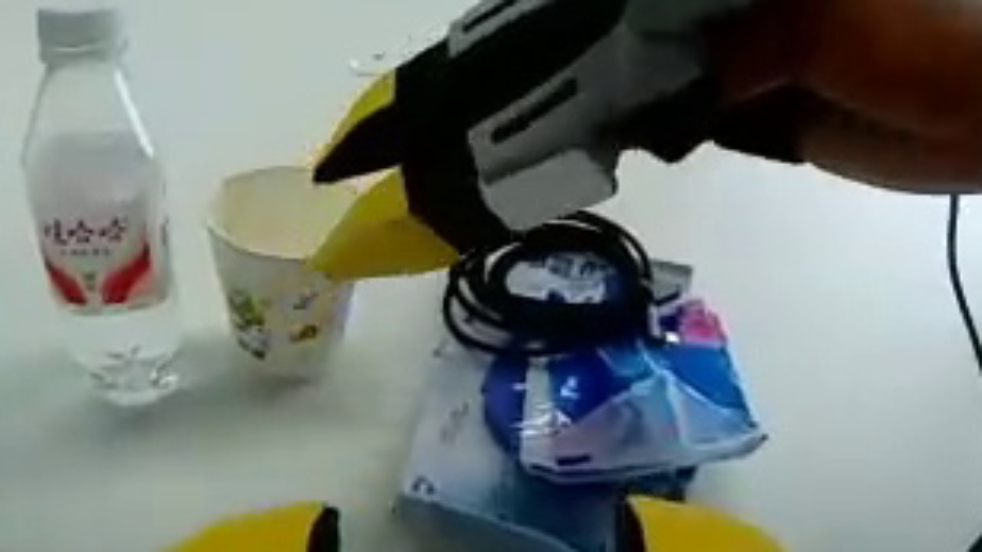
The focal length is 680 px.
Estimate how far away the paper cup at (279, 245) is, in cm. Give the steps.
Actual size ~ 9.2 cm
Opposite edges: (272, 373), (284, 166)
Size in pixels = sqrt((284 - 272)**2 + (373 - 166)**2) = 207 px
Depth = focal length * actual size / size in pixels = 680 * 9.2 / 207 = 30.2 cm
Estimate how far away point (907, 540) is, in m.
0.257
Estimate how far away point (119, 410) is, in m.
0.258
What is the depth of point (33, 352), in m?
0.270
